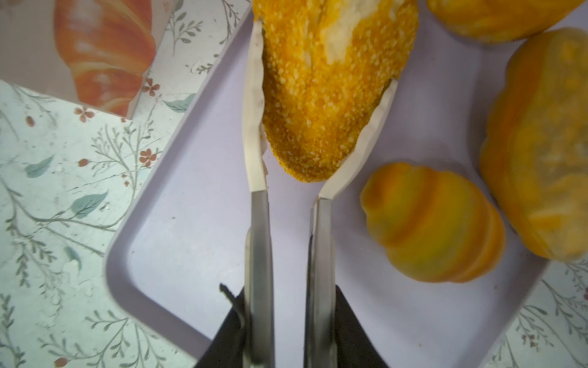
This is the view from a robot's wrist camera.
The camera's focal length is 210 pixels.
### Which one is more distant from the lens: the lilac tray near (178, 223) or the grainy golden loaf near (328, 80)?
The lilac tray.

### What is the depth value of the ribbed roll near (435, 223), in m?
About 0.11 m.

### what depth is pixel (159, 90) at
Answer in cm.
About 16 cm.

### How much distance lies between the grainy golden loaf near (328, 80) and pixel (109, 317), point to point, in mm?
About 227 mm.

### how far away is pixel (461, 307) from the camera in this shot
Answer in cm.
About 16 cm.

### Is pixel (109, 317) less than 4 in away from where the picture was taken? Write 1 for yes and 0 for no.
0

